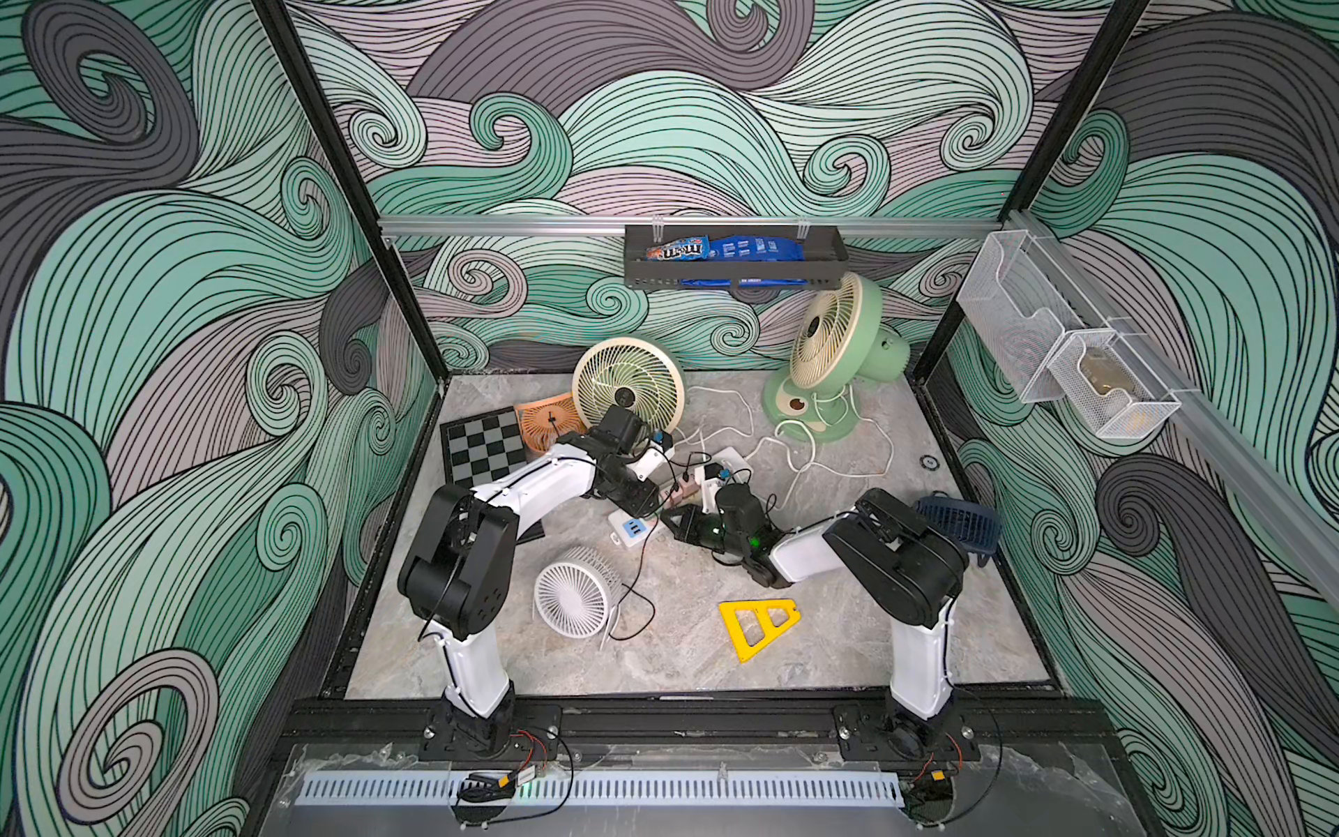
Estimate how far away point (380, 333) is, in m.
1.03
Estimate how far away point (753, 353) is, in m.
1.24
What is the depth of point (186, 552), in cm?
60.7
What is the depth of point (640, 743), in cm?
74.7
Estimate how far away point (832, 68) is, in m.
0.79
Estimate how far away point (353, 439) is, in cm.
93.3
